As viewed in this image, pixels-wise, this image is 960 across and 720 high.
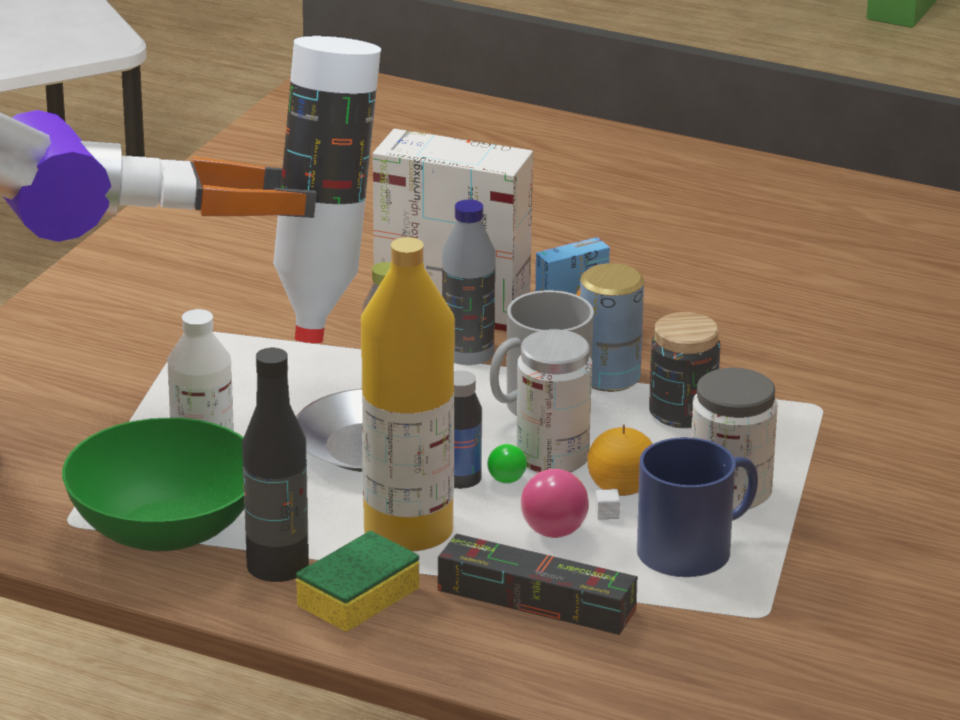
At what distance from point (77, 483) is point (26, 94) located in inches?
99.81

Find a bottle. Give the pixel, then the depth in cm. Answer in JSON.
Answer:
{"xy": [200, 373], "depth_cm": 310.1}

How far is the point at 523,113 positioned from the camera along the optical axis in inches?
153.25

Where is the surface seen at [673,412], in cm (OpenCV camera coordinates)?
(19.8, 5.4, 322.0)

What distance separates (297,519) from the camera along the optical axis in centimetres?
295.7

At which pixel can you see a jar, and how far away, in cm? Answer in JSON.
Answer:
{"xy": [554, 400], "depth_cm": 310.2}

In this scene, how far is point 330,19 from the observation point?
3.989 m

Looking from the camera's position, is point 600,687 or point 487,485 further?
point 487,485

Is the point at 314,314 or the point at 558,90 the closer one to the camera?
the point at 314,314

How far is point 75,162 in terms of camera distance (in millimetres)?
3117

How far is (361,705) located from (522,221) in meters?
0.824

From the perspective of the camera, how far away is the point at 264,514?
294.6 cm

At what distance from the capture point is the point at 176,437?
3.117m

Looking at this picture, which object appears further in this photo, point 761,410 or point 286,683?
point 286,683

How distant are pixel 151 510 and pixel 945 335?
0.907 m

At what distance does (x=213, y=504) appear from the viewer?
10.124ft

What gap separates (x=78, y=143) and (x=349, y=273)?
0.307 m

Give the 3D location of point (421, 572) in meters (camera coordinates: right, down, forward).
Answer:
(-0.056, 0.203, 2.998)

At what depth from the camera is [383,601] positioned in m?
2.935
